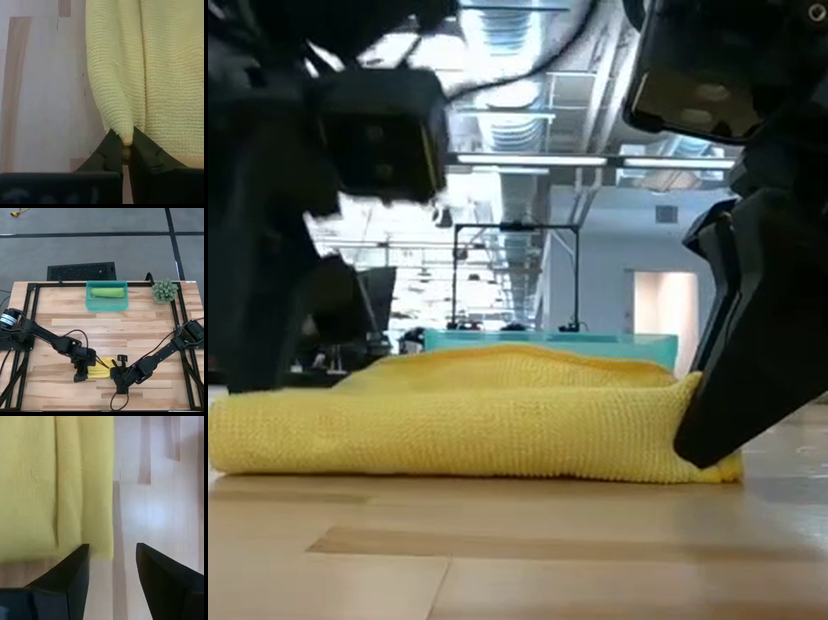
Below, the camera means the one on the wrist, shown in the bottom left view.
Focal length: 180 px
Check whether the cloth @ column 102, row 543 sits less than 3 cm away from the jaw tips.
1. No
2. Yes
2. Yes
